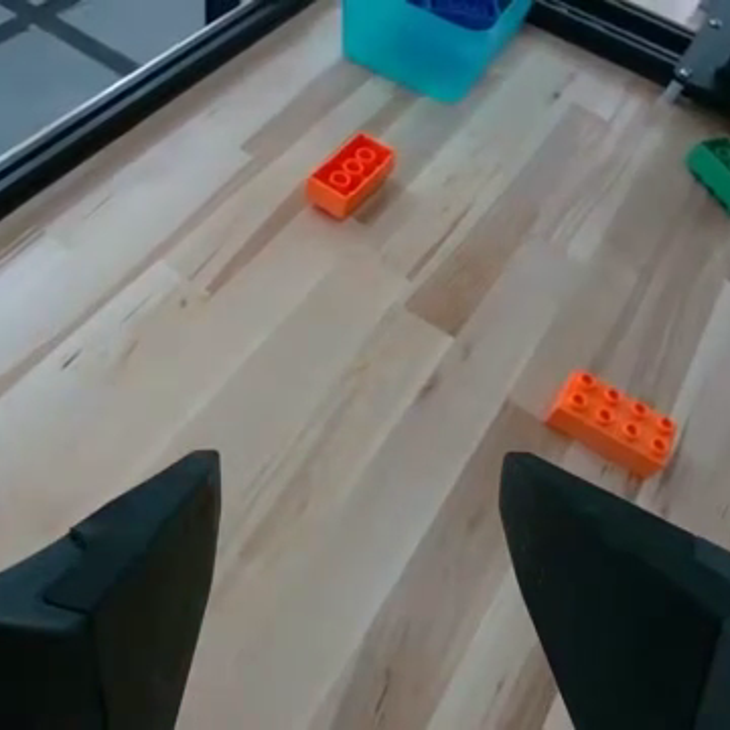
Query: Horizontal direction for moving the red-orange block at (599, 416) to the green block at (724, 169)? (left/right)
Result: Right.
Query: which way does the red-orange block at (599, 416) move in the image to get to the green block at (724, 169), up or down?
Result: Up.
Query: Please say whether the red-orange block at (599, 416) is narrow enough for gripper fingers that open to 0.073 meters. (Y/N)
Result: Y.
